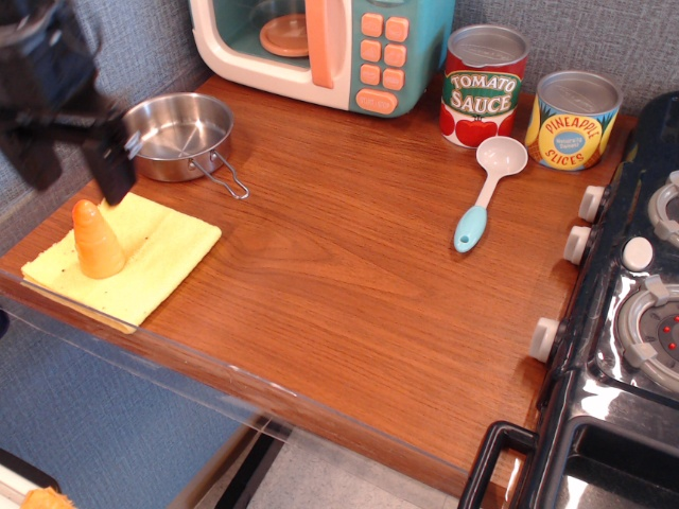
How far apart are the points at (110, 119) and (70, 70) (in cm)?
4.0
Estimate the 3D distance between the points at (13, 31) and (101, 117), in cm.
5.5
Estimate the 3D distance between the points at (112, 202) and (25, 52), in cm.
9.5
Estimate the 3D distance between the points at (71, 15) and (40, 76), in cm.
4.0
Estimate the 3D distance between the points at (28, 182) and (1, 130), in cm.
3.9
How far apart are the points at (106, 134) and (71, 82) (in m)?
0.04
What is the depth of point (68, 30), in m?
0.34
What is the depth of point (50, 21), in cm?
33.0
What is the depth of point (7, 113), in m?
0.37
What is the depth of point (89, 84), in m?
0.36
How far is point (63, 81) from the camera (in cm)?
34.6
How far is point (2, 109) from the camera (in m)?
0.37
